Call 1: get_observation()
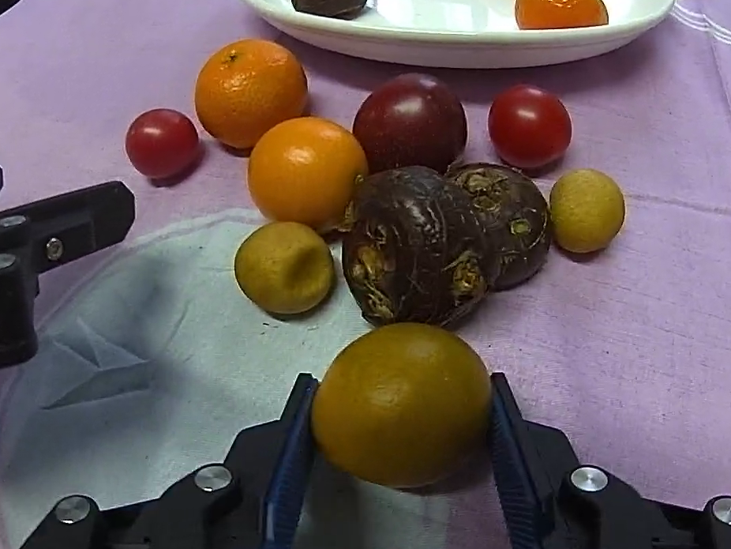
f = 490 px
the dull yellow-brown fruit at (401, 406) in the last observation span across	3.8 cm
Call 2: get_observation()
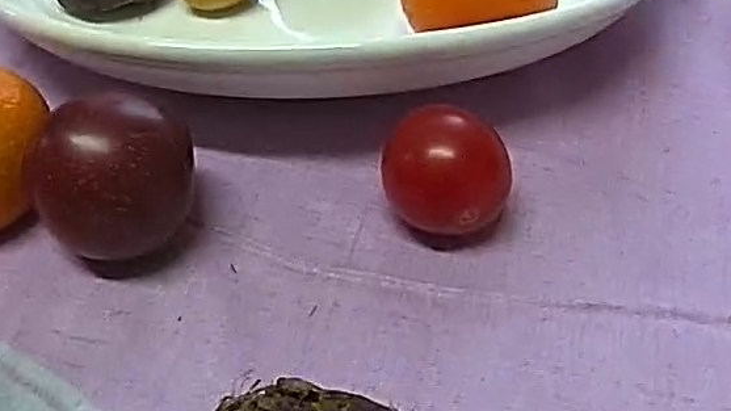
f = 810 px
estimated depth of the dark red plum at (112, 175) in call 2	16.7 cm
